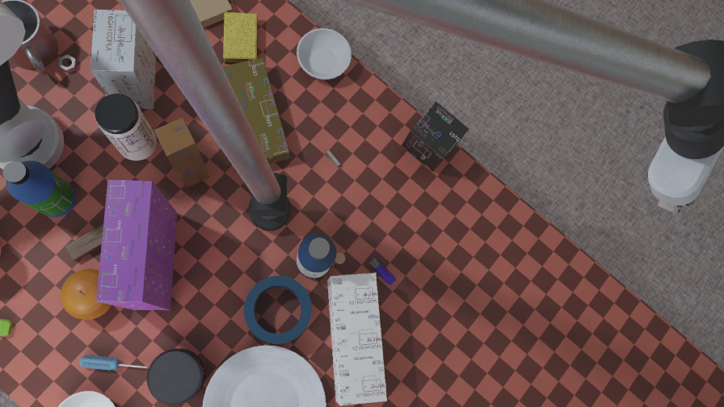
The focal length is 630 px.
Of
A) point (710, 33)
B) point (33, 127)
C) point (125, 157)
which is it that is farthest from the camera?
point (710, 33)

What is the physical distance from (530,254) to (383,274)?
27.2cm

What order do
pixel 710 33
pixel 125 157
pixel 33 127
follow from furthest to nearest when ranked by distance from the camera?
pixel 710 33 → pixel 125 157 → pixel 33 127

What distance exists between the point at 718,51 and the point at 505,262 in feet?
2.121

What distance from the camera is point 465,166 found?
1.149 m

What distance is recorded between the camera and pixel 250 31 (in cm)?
112.5

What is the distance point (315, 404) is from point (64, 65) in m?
0.717

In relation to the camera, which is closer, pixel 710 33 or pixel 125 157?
pixel 125 157

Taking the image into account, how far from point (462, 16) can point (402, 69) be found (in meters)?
1.524

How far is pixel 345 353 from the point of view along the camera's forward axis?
97.5 centimetres

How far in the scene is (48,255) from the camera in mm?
1025

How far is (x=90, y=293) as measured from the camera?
953 mm

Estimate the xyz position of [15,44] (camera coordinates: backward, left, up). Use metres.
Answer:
(-0.775, 0.424, 0.195)

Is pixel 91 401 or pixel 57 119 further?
pixel 57 119

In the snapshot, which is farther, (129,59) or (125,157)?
(125,157)

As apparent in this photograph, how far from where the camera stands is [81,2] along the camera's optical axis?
1124 mm

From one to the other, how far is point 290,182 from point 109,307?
35.4 cm

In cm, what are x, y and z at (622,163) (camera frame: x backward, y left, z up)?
(-192.2, -79.2, 12.2)

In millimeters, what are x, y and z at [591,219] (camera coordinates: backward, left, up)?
(-1869, -677, -47)

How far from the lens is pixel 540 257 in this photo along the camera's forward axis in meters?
1.131

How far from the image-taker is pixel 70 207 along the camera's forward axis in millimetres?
1037

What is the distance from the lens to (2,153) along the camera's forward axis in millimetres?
929

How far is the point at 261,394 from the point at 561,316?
532 mm
